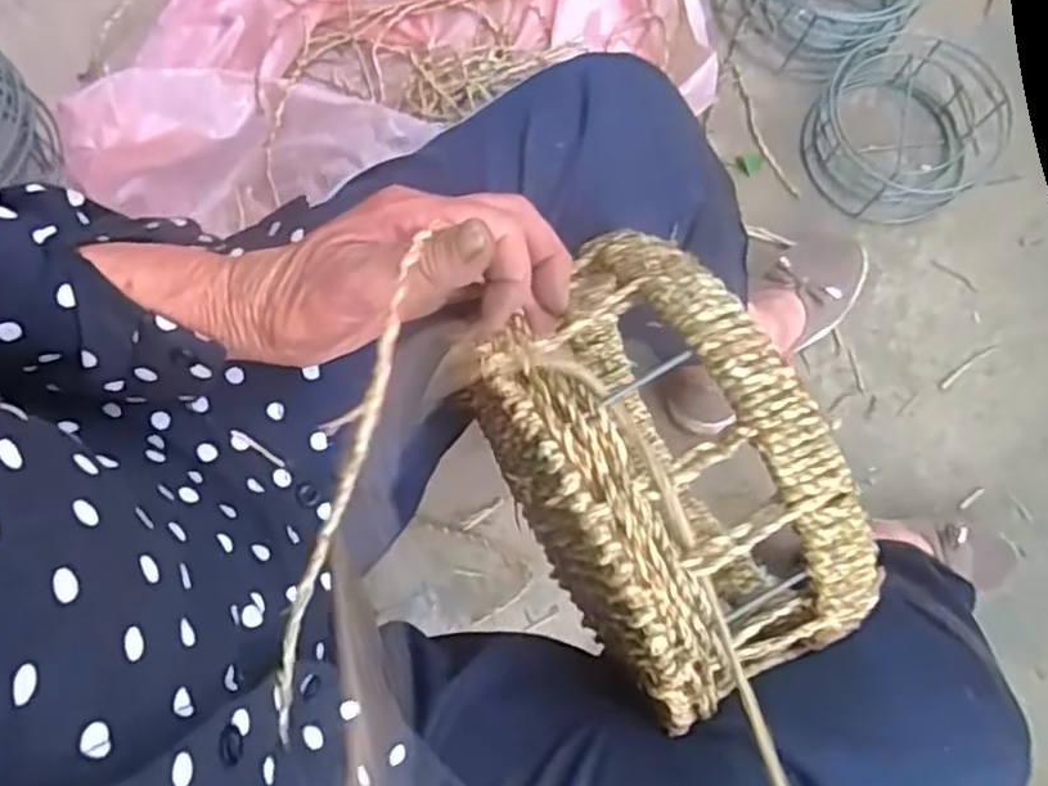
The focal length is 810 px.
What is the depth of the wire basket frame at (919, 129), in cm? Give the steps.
Opposite edges: (801, 127), (1012, 126)
Actual size ≈ 22.2 cm
Size in pixels = sqrt((1012 - 801)^2 + (127 - 126)^2) = 211 px
Distance = focal length * actual size / size in pixels = 810 * 22.2 / 211 = 85.2 cm
